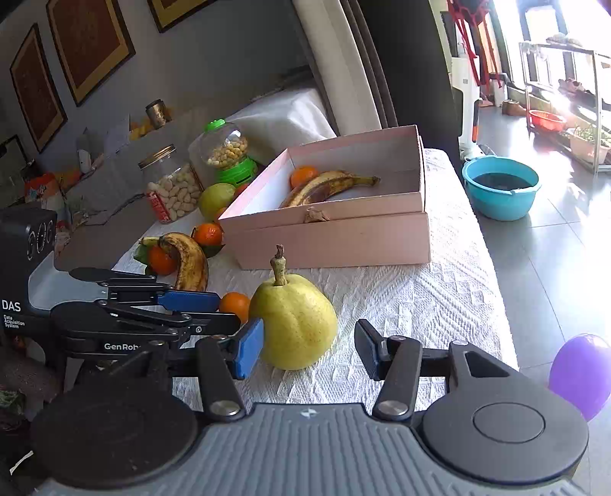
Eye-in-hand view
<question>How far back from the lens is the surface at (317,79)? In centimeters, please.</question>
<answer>55.2</answer>
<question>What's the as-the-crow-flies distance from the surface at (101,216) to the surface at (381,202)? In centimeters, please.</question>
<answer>171.4</answer>
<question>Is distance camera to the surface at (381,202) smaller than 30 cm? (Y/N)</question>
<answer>Y</answer>
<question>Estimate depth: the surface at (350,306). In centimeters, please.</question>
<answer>22.2</answer>
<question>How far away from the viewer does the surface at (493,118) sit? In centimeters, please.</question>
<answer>199.0</answer>
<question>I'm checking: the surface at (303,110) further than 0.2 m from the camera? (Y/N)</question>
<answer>Y</answer>
